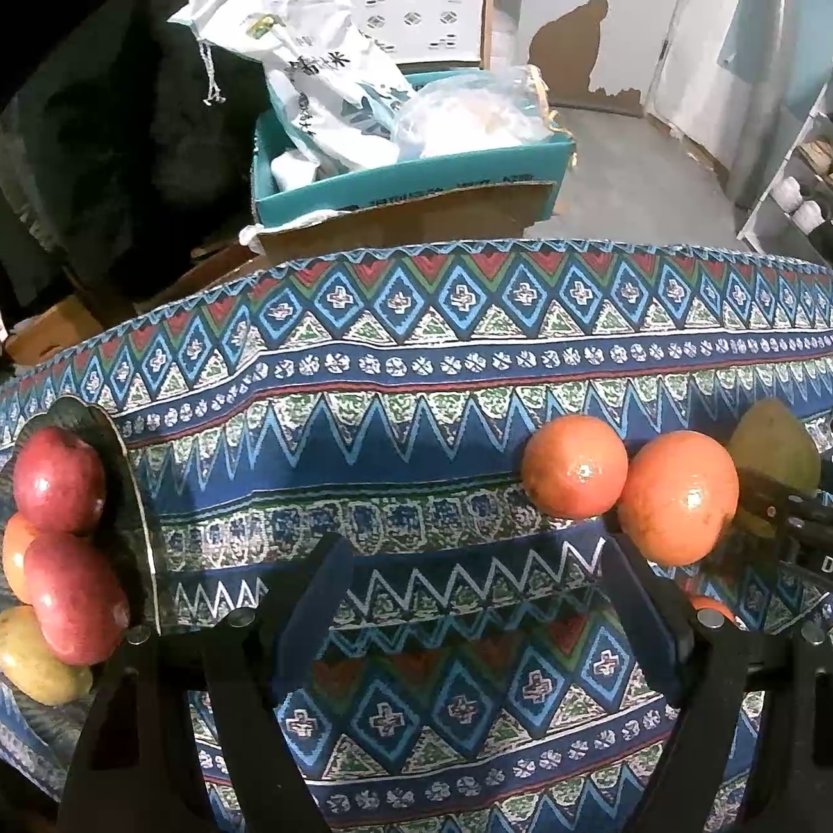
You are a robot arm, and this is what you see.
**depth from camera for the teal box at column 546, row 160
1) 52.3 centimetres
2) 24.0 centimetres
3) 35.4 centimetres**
3

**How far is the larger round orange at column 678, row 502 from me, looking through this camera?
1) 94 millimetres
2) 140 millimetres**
2

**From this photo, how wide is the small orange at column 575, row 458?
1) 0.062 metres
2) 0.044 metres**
2

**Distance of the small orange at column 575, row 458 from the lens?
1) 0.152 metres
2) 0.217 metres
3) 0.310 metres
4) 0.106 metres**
1

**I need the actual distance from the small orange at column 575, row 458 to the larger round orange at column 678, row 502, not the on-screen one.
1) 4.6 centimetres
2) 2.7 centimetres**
1

